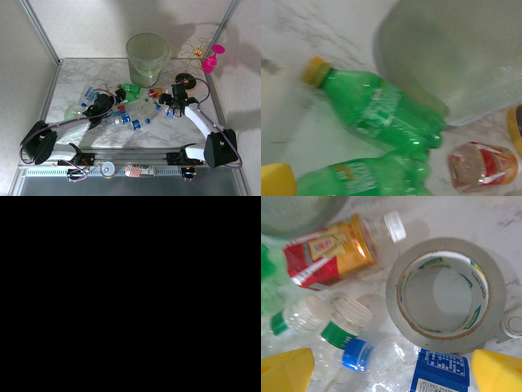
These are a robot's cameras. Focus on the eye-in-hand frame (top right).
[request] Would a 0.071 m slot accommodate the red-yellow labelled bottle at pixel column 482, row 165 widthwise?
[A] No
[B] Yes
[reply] B
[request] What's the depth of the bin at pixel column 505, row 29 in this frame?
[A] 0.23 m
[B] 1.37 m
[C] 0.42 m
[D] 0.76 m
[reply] A
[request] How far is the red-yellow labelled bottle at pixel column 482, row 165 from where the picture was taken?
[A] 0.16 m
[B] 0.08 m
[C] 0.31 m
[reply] C
